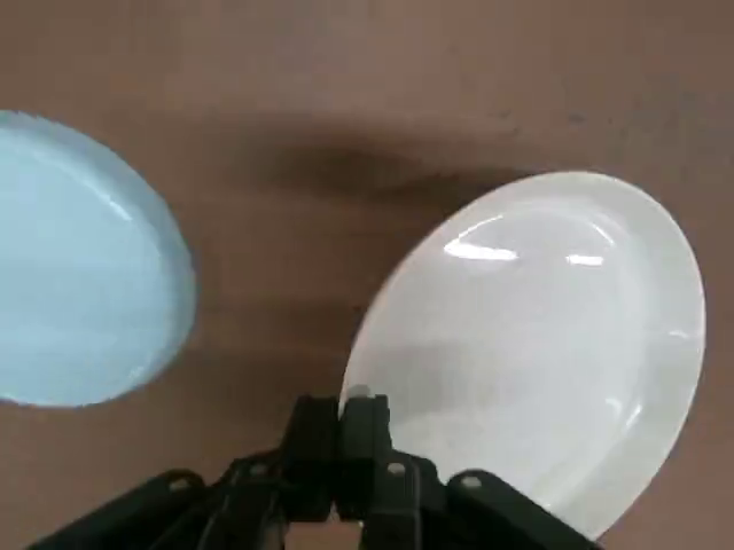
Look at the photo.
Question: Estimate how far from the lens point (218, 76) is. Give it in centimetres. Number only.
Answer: 21.9

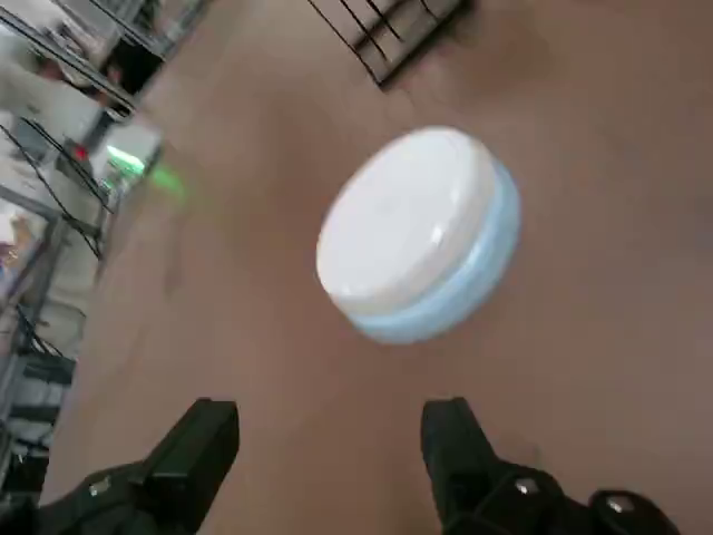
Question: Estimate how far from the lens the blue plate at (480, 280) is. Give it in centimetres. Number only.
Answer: 28.8

